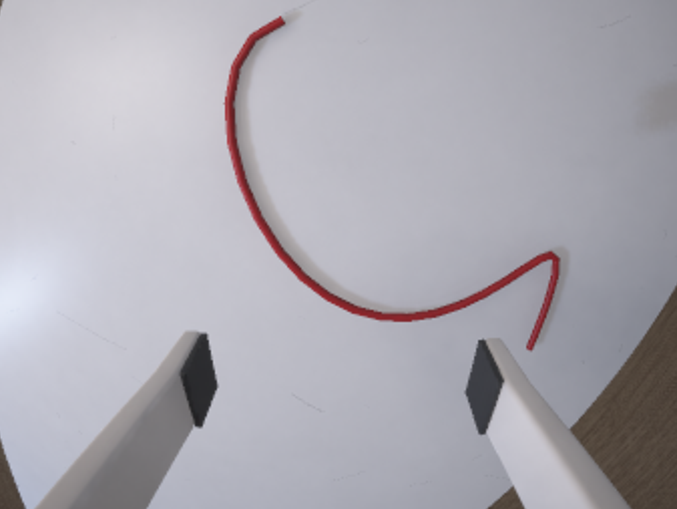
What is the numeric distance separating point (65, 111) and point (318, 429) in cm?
27.0

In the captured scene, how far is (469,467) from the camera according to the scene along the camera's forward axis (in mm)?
275

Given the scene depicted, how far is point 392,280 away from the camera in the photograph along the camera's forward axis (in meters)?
0.216

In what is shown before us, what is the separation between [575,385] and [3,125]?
448mm

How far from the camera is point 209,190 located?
20.1 centimetres

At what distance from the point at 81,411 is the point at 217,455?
0.132 meters

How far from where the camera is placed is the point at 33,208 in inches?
8.22

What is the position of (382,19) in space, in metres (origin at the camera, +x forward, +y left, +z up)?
(0.166, -0.021, 0.114)

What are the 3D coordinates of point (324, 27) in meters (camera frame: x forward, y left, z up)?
(0.168, 0.007, 0.111)

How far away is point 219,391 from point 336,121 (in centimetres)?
19.2

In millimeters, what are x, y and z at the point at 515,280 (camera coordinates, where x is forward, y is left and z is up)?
(213, -104, -16)

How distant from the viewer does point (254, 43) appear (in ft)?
0.555

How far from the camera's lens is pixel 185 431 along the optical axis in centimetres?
9.3

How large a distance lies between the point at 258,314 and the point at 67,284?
14.3 centimetres

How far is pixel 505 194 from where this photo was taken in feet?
0.639

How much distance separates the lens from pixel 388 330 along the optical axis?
8.97 inches

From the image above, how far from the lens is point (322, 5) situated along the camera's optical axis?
0.164 meters
